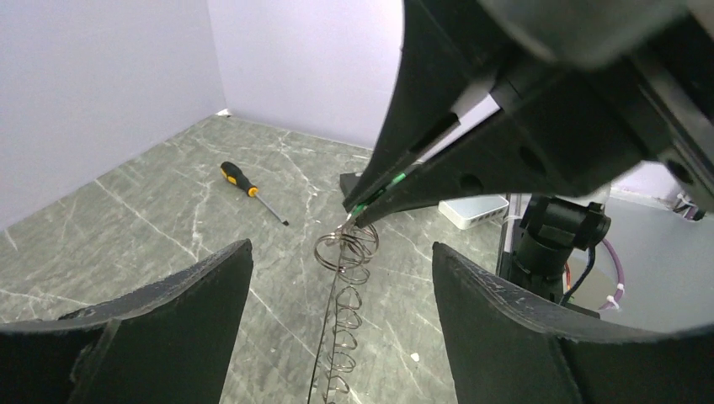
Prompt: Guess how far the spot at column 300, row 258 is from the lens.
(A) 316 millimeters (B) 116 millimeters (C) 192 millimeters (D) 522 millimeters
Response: (D) 522 millimeters

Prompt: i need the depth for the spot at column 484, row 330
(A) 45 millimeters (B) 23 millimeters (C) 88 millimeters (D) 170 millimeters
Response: (C) 88 millimeters

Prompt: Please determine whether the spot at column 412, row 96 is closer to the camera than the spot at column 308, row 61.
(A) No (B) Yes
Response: (B) Yes

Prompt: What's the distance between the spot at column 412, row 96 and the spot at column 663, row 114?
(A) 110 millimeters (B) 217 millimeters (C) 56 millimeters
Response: (C) 56 millimeters

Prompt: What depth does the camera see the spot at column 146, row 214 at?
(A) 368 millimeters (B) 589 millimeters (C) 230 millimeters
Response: (B) 589 millimeters

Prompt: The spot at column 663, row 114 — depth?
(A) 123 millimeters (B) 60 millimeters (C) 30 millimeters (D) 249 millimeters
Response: (B) 60 millimeters

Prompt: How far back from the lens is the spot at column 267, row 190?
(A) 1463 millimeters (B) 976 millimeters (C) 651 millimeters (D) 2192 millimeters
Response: (C) 651 millimeters

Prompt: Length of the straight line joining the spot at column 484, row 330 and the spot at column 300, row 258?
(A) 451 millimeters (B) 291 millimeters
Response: (A) 451 millimeters

